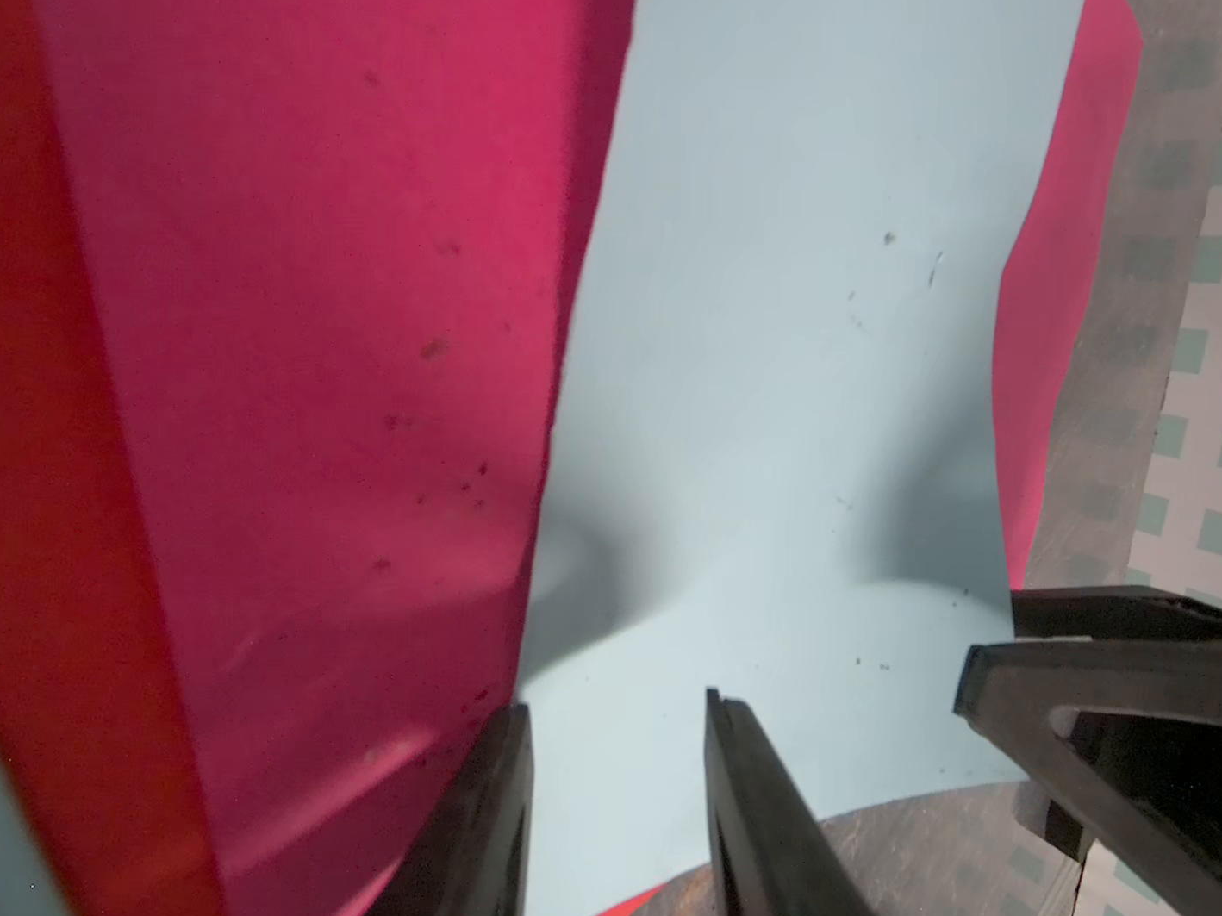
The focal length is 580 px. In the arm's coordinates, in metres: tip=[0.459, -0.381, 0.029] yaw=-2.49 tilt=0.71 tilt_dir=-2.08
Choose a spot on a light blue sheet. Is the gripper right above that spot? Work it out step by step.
Light blue sheet: at (767, 554)
Spot straight below the gripper: (576, 713)
Gap right in the picture: about 0.045 m
Gap up in the picture: about 0.017 m
Picture right, in the arm's axes = (cos(yaw), sin(yaw)) = (cos(-2.49), sin(-2.49)) = (-0.795, -0.606)
Picture up, in the arm's axes = (-sin(yaw), cos(yaw)) = (0.606, -0.795)
Move = gap right * picture right + gap up * picture up = 0.045 * (-0.795, -0.606) + 0.017 * (0.606, -0.795) = (-0.025, -0.041) m
Goal = tip + move = (0.459, -0.381) + (-0.025, -0.041) = (0.434, -0.422) m
Length of the move = sqrt((-0.025)^2 + (-0.041)^2) = 0.048 m
Lined up (within 0.02 m)? 0.048 >= 0.02, so no
